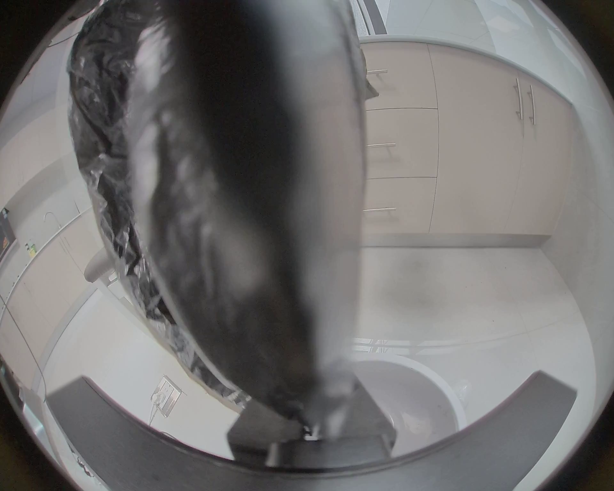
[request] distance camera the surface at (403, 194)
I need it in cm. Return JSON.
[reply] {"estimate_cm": 52.2}
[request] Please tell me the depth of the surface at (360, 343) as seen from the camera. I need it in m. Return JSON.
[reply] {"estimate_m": 0.408}
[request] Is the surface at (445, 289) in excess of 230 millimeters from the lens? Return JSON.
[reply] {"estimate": true}
